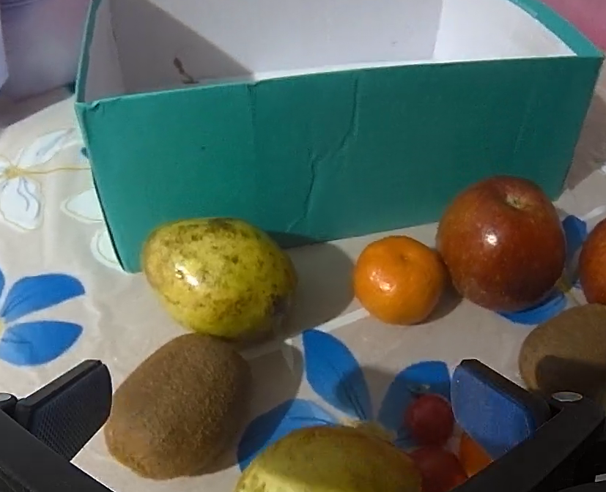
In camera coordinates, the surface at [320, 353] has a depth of 10.2 inches.
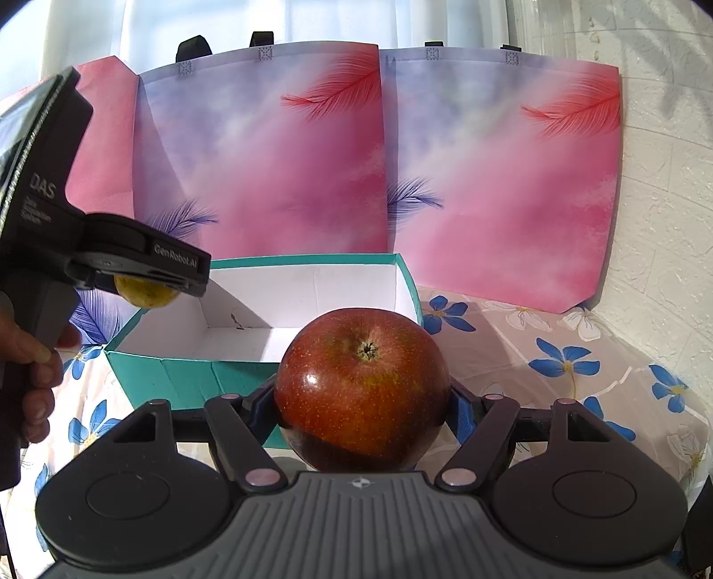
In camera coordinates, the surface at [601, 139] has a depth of 13.1 inches.
